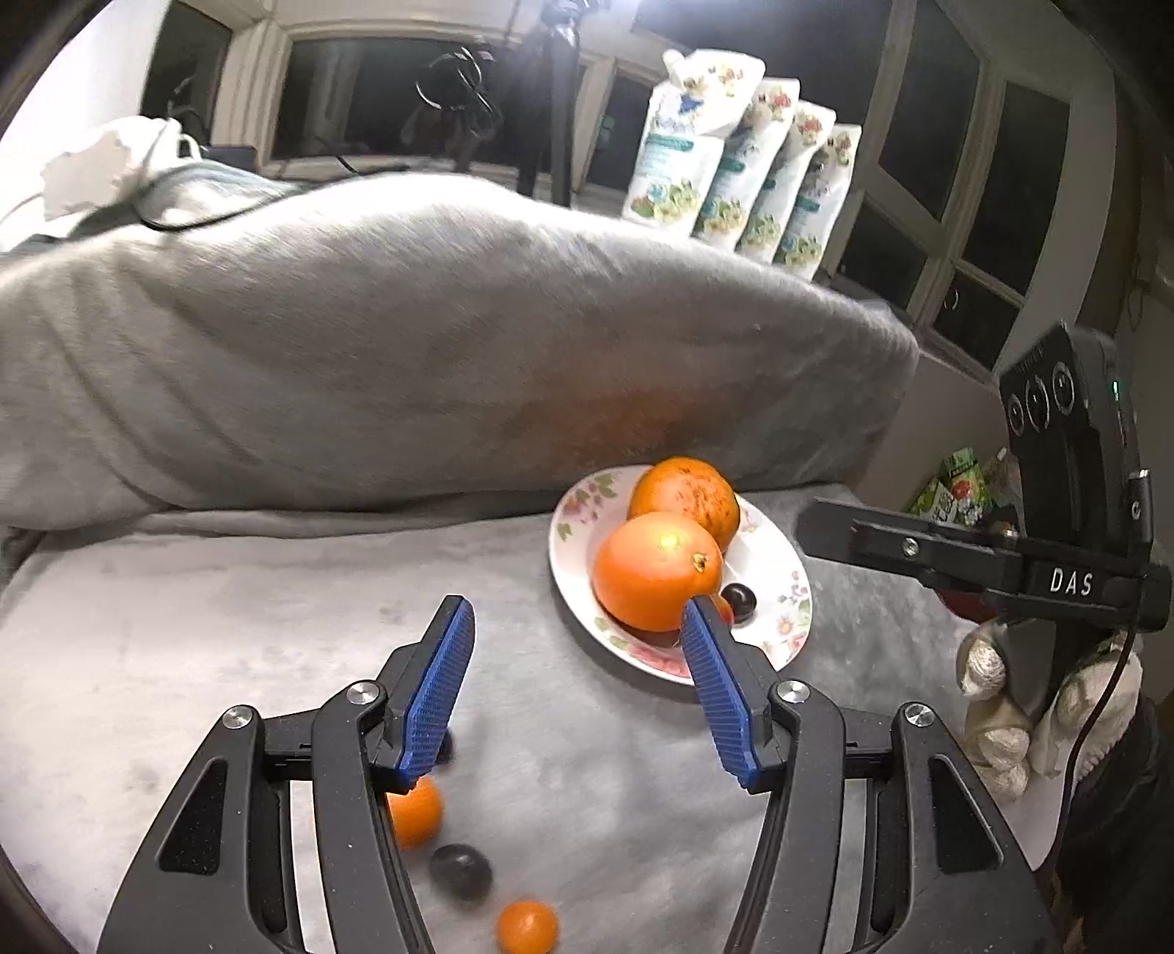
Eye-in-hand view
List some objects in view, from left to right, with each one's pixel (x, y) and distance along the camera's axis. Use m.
- small orange fruit: [417, 815], 0.132 m
- large orange: [644, 574], 0.213 m
- large orange: [694, 489], 0.276 m
- dark round fruit: [742, 599], 0.268 m
- white detergent pouch: [749, 153], 0.353 m
- white floral plate: [760, 557], 0.308 m
- white detergent pouch: [771, 210], 0.404 m
- white detergent pouch: [820, 199], 0.401 m

